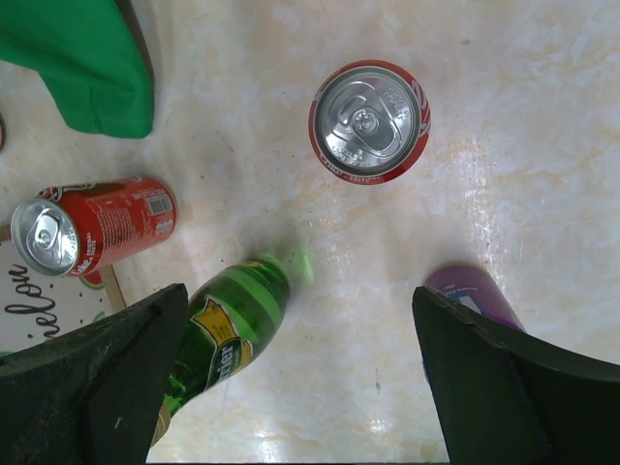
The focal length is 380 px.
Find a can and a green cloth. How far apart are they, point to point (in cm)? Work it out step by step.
Can: pixel (74, 230), depth ≈ 24.4 cm
Green cloth: pixel (78, 43), depth ≈ 29.0 cm
Difference across the image ≈ 14.7 cm
Depth difference = 29.0 - 24.4 = 4.6 cm
Distance = sqrt(difference across the image^2 + depth difference^2) = sqrt(14.7^2 + 4.6^2) = 15.4 cm
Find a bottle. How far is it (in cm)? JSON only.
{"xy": [237, 309], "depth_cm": 25.6}
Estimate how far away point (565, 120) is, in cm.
26.9
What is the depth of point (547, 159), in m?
0.28
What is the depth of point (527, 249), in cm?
29.4
